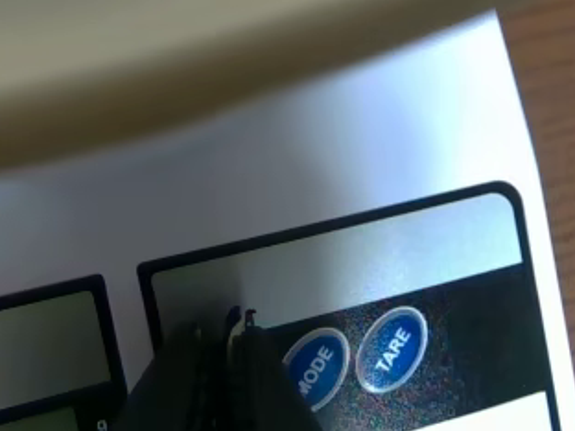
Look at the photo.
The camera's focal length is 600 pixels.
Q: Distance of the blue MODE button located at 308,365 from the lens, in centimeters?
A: about 10.0 centimeters
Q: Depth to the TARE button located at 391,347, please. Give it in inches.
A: about 4.0 inches
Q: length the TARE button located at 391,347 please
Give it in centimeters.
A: about 1.6 centimeters
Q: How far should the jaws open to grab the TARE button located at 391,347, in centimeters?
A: about 1.1 centimeters
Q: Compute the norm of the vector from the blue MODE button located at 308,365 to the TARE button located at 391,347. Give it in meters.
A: about 0.015 meters
